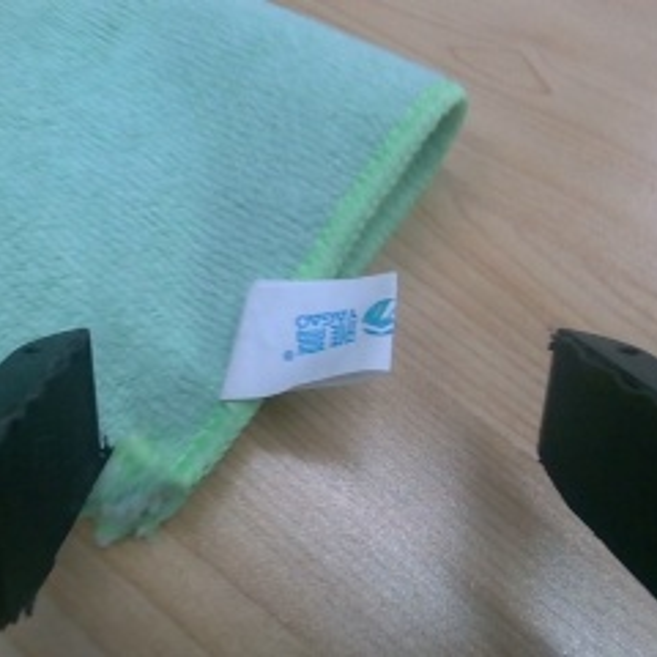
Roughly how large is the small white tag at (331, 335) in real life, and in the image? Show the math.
Actual size ~ 2.8 cm
Edges: (236, 340), (392, 333)
Size in pixels = sqrt((392 - 236)**2 + (340 - 333)**2) = 156 px
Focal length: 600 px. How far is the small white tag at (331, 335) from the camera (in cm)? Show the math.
Distance = focal length * actual size / size in pixels = 600 * 2.8 / 156 = 10.8 cm
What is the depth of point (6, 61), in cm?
14.1
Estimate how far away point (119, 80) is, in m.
0.138
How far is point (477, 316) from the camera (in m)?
0.130
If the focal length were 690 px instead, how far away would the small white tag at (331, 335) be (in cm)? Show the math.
Distance = focal length * actual size / size in pixels = 690 * 2.8 / 156 = 12.4 cm
